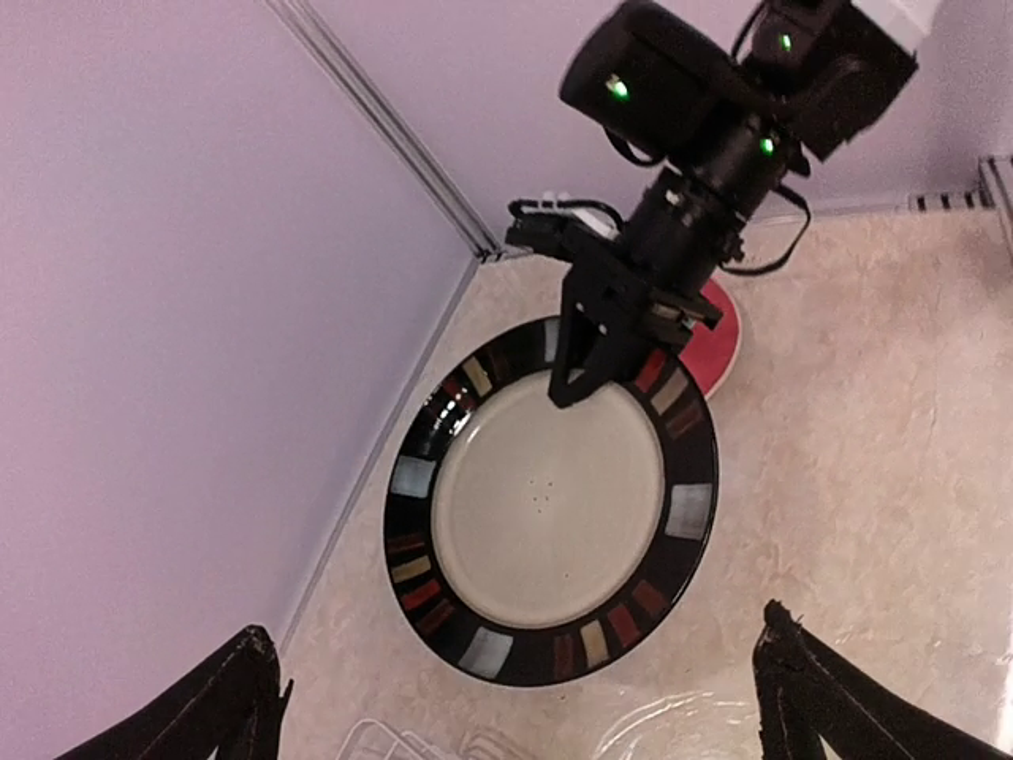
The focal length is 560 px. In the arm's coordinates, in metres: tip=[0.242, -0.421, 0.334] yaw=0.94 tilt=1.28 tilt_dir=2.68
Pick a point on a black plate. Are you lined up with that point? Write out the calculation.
Black plate: at (486, 649)
Where the gripper would land if lowered vertically: (749, 751)
Gap right in the picture ~ -0.113 m
Gap up in the picture ~ 0.067 m
Picture right, in the arm's axes = (cos(yaw), sin(yaw)) = (cos(0.94), sin(0.94)) = (0.590, 0.808)
Picture up, in the arm's axes = (-sin(yaw), cos(yaw)) = (-0.808, 0.590)
Move = gap right * picture right + gap up * picture up = -0.113 * (0.590, 0.808) + 0.067 * (-0.808, 0.590) = (-0.121, -0.052) m
Target = tip + move = (0.242, -0.421) + (-0.121, -0.052) = (0.121, -0.473) m
Distance to move = sqrt((-0.121)**2 + (-0.052)**2) = 0.132 m
Lined up (within 0.02 m)? 0.132 >= 0.02, so no
